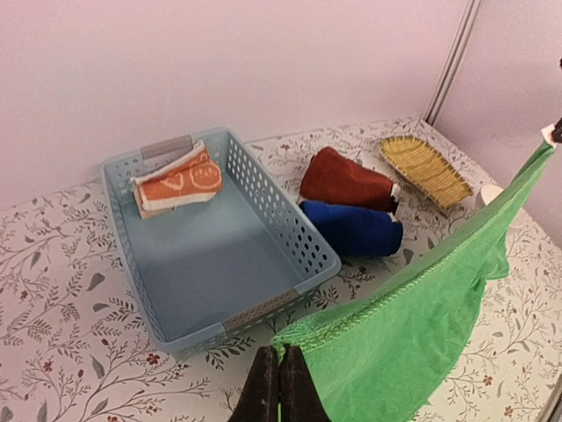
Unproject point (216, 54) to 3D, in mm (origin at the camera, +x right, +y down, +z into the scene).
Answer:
(-98, -240, 425)

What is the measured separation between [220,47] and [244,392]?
0.469 metres

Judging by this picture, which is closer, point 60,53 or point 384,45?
point 60,53

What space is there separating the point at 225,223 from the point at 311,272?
0.147 metres

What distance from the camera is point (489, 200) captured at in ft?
1.614

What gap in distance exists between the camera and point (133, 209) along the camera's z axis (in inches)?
16.62

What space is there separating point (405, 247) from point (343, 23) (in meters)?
0.422

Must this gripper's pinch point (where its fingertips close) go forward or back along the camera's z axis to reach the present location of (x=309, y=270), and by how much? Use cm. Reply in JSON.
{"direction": "forward", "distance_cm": 27.2}

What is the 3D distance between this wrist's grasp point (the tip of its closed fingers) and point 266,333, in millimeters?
257

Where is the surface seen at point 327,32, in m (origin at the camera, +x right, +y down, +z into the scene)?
(0.090, -0.323, 0.485)

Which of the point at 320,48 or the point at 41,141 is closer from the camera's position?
the point at 41,141

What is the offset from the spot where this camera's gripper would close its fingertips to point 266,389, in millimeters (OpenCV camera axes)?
(-3, -5, -27)

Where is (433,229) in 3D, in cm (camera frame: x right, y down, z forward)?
(27.9, 4.1, 48.8)

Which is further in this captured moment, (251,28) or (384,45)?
(384,45)

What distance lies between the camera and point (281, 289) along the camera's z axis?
1.218 ft

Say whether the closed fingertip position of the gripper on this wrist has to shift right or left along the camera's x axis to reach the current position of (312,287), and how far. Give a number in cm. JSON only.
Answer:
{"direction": "right", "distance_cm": 3.4}

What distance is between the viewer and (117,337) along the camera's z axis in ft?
0.965

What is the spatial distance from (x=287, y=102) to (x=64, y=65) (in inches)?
15.89

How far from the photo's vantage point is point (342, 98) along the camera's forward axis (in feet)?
2.058

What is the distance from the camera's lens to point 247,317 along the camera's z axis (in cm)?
25.8

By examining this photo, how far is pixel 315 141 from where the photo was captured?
2.045ft

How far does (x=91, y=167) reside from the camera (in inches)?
17.39

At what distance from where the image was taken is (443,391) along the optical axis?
0.290 meters

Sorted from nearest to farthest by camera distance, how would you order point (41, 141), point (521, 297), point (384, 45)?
point (41, 141)
point (521, 297)
point (384, 45)

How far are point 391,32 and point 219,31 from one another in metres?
0.387

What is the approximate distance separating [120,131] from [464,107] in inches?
34.27

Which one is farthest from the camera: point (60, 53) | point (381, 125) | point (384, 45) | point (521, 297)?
point (381, 125)
